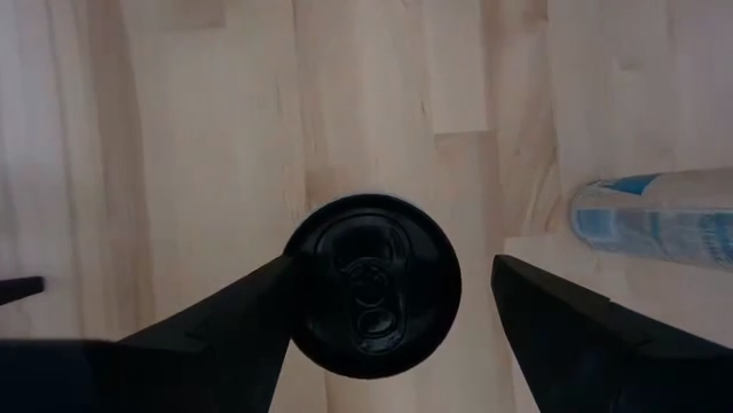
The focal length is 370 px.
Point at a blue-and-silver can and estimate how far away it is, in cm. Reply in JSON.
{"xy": [655, 218], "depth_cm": 19.7}
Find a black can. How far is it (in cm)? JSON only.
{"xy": [372, 301], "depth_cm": 11.2}
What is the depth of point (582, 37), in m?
0.272
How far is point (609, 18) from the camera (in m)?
0.273
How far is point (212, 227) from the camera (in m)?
0.256
